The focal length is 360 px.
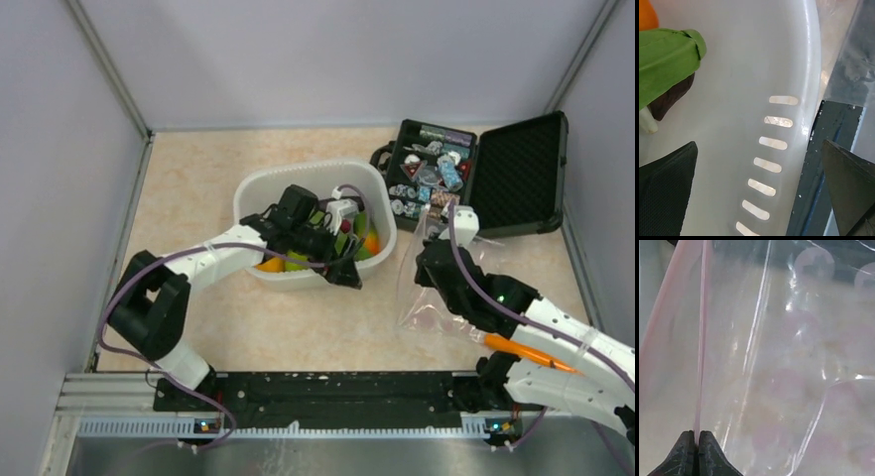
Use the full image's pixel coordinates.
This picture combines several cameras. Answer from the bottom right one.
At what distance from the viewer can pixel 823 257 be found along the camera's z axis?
32.1 cm

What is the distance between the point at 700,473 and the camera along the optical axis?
99mm

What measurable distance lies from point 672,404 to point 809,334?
0.136 metres

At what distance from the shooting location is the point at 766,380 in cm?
31.1

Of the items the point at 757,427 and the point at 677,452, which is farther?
the point at 757,427

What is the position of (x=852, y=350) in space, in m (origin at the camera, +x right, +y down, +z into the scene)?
(0.077, -0.006, 0.311)

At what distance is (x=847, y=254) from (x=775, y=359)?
0.103 metres

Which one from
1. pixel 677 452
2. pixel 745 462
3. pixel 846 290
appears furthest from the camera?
pixel 846 290

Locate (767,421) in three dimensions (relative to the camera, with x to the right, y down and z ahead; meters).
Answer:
(0.008, 0.054, 0.303)

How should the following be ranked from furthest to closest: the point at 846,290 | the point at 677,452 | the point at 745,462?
1. the point at 846,290
2. the point at 745,462
3. the point at 677,452

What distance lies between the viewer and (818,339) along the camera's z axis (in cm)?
31.5

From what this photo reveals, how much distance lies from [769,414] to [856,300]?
120mm

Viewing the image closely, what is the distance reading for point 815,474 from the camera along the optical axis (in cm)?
29.1

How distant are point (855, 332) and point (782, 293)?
0.230 feet

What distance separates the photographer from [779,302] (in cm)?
32.4

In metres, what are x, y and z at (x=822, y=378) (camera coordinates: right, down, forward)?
(0.054, 0.018, 0.308)

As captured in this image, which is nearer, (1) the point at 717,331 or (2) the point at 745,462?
(2) the point at 745,462

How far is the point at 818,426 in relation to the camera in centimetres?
29.9

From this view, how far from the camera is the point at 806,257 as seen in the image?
32.5 centimetres

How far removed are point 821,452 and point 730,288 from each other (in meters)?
0.165

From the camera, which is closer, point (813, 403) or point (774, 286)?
point (813, 403)

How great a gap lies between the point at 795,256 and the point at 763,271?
0.030m

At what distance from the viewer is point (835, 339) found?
0.314 meters
